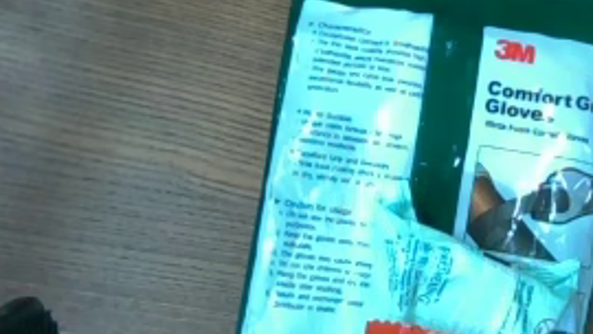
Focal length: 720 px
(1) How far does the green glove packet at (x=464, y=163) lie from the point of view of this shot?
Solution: 26.1 cm
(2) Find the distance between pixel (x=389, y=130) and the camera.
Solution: 26.3 cm
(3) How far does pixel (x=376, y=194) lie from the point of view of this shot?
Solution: 26.3 cm
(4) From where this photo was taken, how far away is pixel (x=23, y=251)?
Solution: 28.2 cm
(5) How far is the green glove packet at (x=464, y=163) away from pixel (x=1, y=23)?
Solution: 18.1 cm
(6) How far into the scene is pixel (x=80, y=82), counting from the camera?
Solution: 28.4 cm
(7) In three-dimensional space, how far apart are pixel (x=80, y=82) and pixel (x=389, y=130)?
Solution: 11.7 cm
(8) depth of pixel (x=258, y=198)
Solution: 27.9 cm
